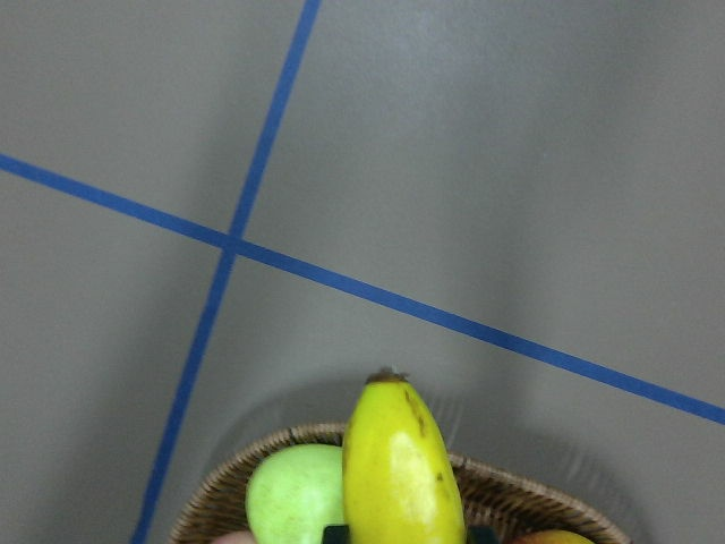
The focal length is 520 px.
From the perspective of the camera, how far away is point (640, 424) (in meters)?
0.342

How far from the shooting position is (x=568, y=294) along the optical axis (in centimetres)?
34.3

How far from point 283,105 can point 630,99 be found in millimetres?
227

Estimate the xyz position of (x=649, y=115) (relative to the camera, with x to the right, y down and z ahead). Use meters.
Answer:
(0.187, -0.101, 0.341)

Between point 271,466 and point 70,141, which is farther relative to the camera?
point 70,141

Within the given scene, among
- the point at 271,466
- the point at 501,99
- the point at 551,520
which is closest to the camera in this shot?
the point at 271,466

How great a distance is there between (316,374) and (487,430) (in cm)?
11.8

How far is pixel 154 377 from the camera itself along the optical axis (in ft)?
1.139

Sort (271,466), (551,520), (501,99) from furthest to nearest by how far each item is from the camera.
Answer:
(501,99) → (551,520) → (271,466)

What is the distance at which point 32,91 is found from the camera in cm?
34.7

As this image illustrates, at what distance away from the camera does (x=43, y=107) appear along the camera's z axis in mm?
347

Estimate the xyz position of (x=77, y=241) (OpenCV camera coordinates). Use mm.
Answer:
(-190, -19, 347)

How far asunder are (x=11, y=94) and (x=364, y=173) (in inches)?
9.49

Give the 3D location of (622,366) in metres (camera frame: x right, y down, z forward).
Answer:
(0.170, 0.063, 0.342)

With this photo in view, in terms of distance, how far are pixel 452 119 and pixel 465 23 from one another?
0.063 metres

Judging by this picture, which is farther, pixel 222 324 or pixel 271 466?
pixel 222 324

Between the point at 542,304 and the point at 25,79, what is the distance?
0.373 metres

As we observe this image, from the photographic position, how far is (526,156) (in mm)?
342

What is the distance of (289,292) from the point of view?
0.345 m

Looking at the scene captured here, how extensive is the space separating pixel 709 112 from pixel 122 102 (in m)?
0.386

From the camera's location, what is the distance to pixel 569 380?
0.343 meters

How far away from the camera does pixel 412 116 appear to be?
34.3cm
